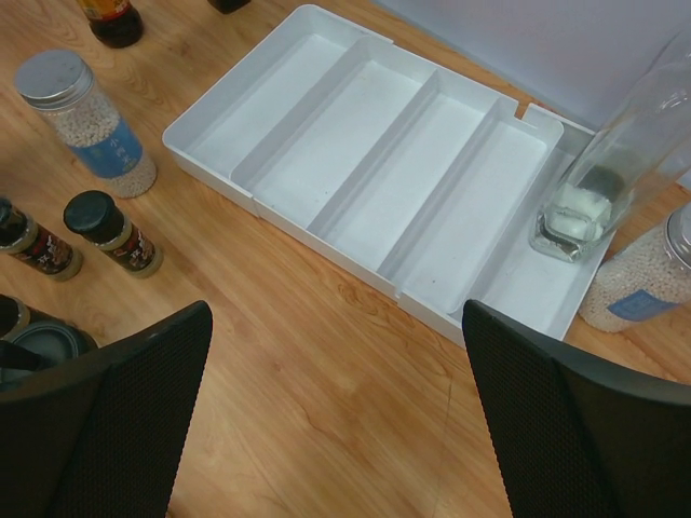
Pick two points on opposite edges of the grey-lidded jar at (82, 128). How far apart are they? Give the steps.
Actual size ≈ 5.6 cm
Edges: (66, 143), (111, 102)
Size in pixels = √((111 − 66)² + (143 − 102)²) = 61 px
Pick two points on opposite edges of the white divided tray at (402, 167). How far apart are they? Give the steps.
Actual size ≈ 44.7 cm
Edges: (243, 60), (590, 280)
Size in pixels = √((590 − 243)² + (280 − 60)²) = 411 px
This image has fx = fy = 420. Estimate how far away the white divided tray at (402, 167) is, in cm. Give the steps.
Distance from the camera = focal length × actual size / size in pixels = 420 × 44.7 / 411 = 45.7 cm
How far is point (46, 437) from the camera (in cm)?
6.6
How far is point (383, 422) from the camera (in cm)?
36.5
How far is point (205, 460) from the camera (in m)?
0.356
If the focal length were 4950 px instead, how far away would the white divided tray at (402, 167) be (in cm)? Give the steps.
Distance from the camera = focal length × actual size / size in pixels = 4950 × 44.7 / 411 = 538.4 cm
